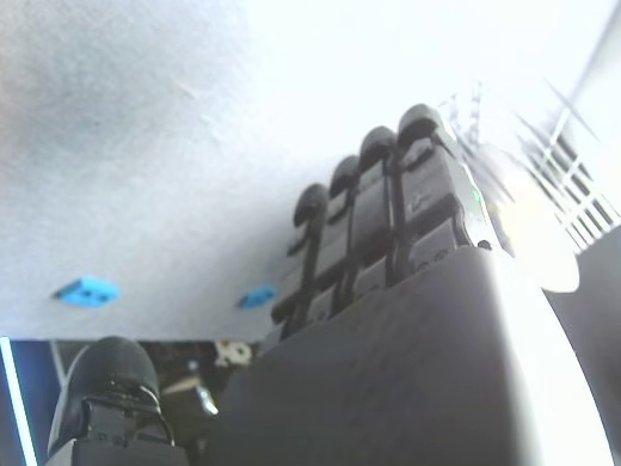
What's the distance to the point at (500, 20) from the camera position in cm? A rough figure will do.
30
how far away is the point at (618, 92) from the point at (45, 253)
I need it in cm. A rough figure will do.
56
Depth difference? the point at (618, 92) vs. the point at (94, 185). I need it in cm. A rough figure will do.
18
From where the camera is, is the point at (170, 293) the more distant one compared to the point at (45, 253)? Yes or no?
yes
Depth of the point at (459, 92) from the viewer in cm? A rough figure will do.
35
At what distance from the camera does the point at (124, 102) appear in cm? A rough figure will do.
21
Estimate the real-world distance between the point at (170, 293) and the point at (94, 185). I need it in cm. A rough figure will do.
20
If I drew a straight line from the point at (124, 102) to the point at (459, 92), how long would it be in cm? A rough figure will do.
27
